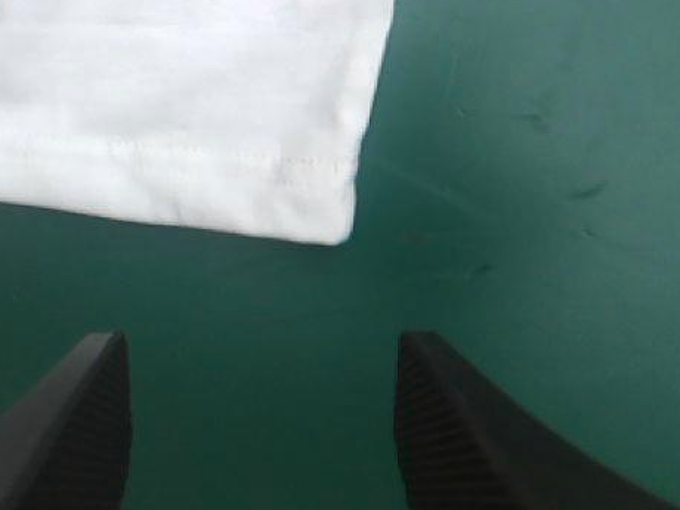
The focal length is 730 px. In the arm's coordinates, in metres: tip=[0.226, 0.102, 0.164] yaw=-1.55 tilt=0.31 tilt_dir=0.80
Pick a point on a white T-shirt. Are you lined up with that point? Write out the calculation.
White T-shirt: at (133, 46)
Where the gripper would land: (319, 267)
Error right in the picture ~ -0.054 m
Error up in the picture ~ 0.060 m
Picture right, in the arm's axes = (cos(yaw), sin(yaw)) = (cos(-1.55), sin(-1.55)) = (0.021, -1.000)
Picture up, in the arm's axes = (-sin(yaw), cos(yaw)) = (1.000, 0.021)
Move = error right * picture right + error up * picture up = -0.054 * (0.021, -1.000) + 0.060 * (1.000, 0.021) = (0.059, 0.055) m
Target = tip + move = (0.226, 0.102) + (0.059, 0.055) = (0.285, 0.157) m
Distance to move = sqrt(0.059**2 + 0.055**2) = 0.081 m
Lined up (within 0.02 m)? 0.081 >= 0.02, so no
